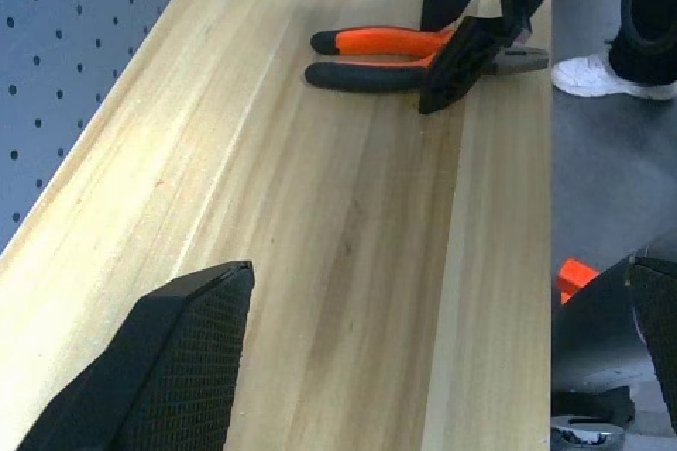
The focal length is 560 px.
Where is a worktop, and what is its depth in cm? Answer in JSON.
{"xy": [315, 238], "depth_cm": 32.4}
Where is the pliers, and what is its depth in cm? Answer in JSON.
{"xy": [378, 40], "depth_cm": 37.3}
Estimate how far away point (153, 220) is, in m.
0.33
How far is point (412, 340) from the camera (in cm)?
28.8
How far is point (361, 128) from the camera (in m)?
0.37
